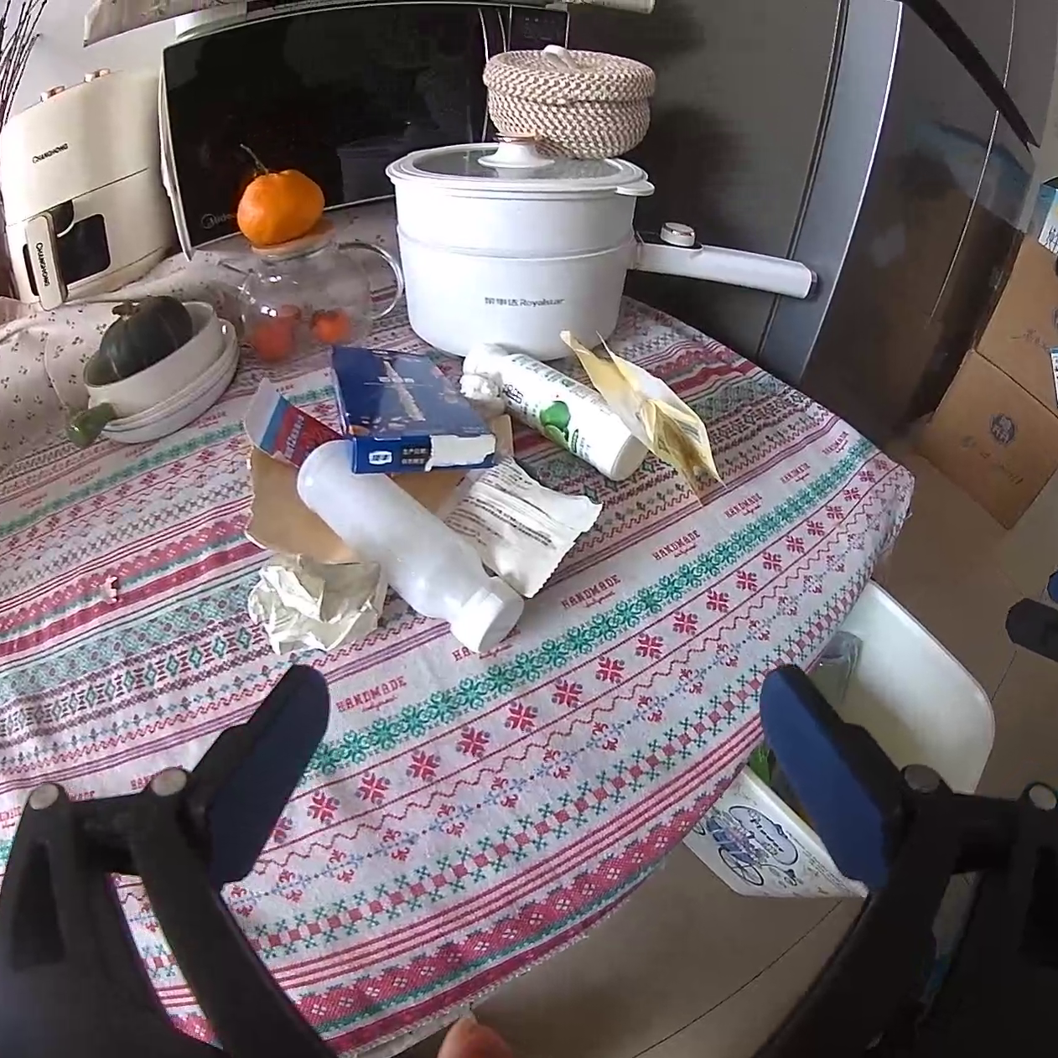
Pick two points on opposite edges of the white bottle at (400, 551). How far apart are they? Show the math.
True span ≈ 4.4 cm
Edges: (382, 572), (434, 516)
Apparent span = √((434 - 382)² + (572 - 516)²) = 76 px
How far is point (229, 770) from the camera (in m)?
0.066
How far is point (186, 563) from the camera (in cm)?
29.7
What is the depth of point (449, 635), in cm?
28.5
